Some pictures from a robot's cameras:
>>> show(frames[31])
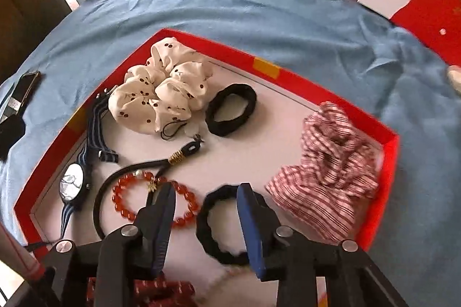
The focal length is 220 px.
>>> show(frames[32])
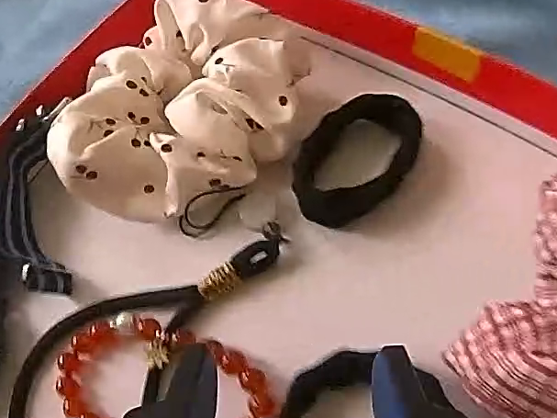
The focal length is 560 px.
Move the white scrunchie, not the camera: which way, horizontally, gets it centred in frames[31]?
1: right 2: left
1: right
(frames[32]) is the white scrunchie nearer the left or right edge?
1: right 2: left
2: left
